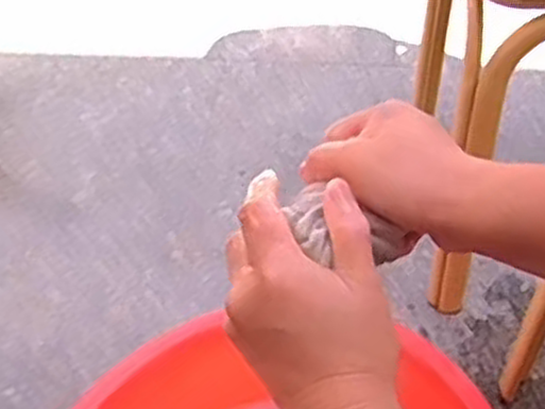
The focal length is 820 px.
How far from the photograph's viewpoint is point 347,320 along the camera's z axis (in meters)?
0.40

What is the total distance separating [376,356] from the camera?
400 mm

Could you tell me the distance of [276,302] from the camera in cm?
39.9

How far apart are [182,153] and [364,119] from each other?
84.5cm

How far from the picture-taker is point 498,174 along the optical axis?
0.39 meters

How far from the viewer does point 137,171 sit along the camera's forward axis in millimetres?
1274

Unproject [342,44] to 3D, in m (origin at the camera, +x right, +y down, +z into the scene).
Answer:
(0.124, -0.273, 1.408)

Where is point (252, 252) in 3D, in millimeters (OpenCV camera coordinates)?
(-8, 24, 418)

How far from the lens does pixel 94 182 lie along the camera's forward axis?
4.181ft

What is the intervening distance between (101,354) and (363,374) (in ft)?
2.42

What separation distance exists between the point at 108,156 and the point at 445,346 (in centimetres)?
59.1

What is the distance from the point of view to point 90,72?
144.1 centimetres

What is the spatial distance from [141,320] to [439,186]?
2.495 ft

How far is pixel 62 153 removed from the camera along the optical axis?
1320mm

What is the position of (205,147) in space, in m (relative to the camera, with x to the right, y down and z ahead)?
(-0.093, -0.087, 1.288)

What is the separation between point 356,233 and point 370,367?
0.216ft

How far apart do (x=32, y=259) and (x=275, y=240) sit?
0.85m

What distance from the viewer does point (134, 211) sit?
48.09 inches
